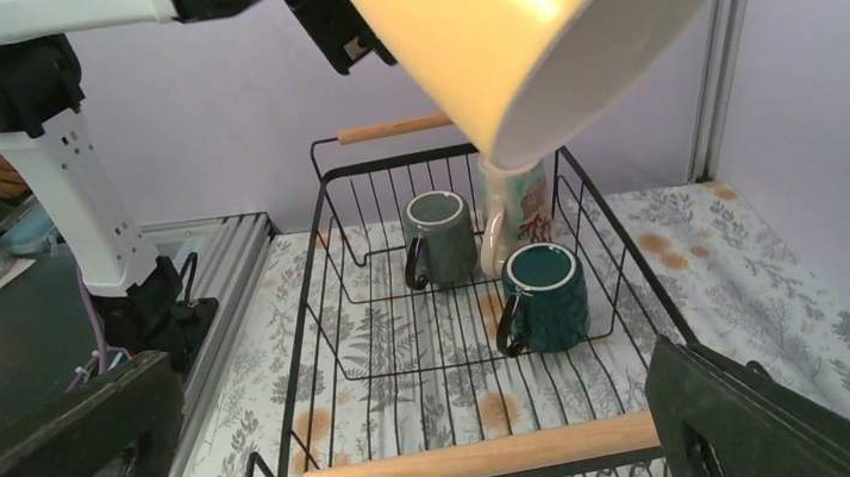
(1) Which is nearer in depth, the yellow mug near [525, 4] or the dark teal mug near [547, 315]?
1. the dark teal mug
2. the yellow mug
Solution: 2
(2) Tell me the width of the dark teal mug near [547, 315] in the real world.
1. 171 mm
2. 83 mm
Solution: 2
